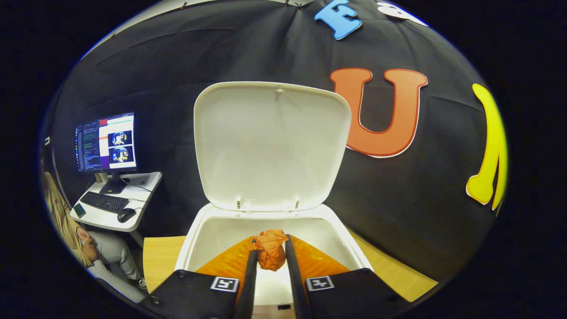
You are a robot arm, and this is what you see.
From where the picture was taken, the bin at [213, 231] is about 22 centimetres away.
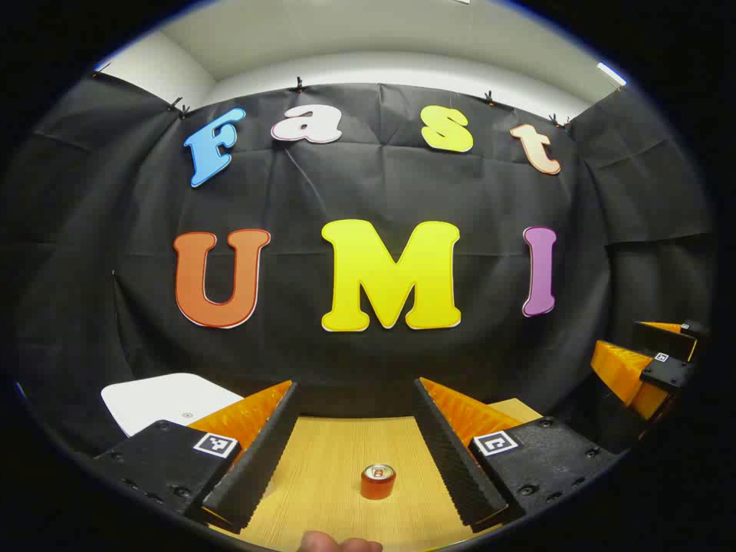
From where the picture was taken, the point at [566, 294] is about 59 centimetres away.
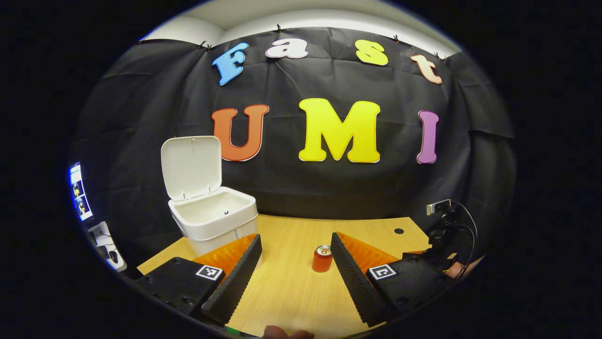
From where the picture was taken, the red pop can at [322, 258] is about 35 centimetres away.
